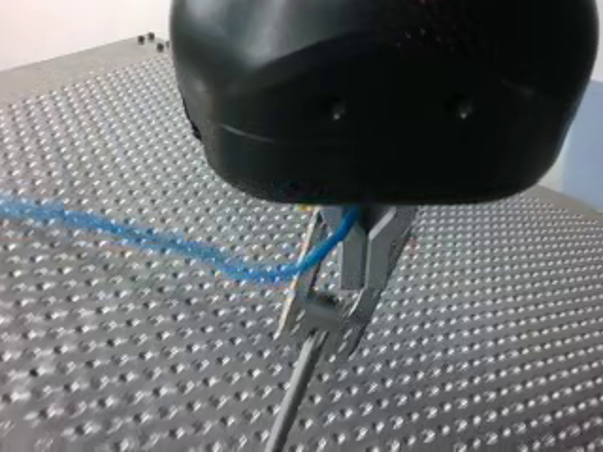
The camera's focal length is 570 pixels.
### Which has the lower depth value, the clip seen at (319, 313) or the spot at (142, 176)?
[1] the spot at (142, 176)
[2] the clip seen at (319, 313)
[2] the clip seen at (319, 313)

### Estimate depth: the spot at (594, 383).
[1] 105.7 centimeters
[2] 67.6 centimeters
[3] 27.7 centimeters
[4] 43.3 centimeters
[4] 43.3 centimeters

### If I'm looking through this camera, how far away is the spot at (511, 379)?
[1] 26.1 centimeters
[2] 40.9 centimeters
[2] 40.9 centimeters

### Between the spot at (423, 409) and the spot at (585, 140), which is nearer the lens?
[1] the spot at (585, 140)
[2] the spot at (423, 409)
[2] the spot at (423, 409)

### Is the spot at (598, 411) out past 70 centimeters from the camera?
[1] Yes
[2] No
[2] No

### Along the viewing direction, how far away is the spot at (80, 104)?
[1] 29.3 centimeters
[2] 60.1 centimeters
[2] 60.1 centimeters

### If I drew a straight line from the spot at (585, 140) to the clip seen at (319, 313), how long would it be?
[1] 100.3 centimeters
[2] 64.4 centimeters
[1] 100.3 centimeters

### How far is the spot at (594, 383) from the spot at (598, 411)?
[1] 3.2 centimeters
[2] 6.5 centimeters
[1] 3.2 centimeters

